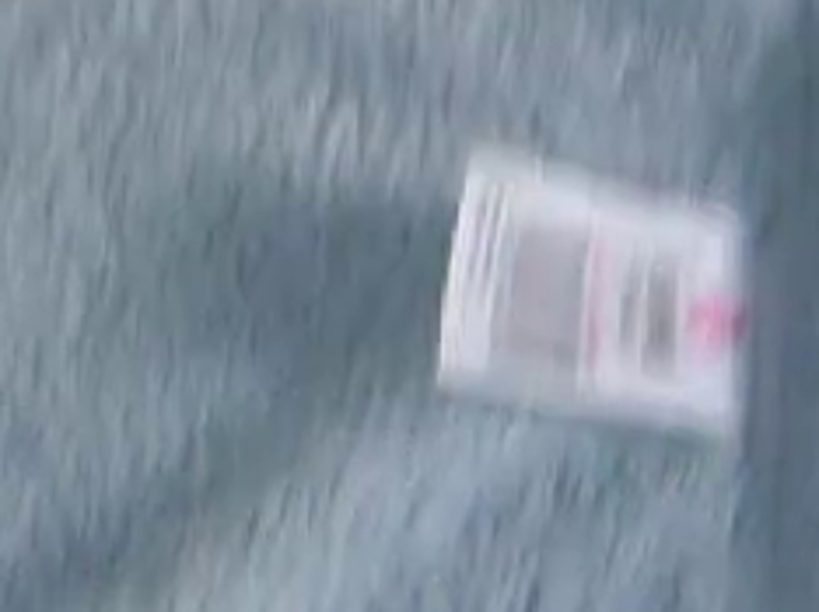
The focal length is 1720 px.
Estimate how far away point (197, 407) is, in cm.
23.7
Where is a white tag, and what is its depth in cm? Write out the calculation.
Location: (589, 295)
Edges: (450, 267), (743, 316)
Size in pixels = √((743 − 450)² + (316 − 267)²) = 297 px
Real size ≈ 4.0 cm
Distance from the camera = focal length × real size ÷ size in pixels = 1720 × 4.0 ÷ 297 = 23.2 cm
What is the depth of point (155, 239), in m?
0.242
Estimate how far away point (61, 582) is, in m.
0.235
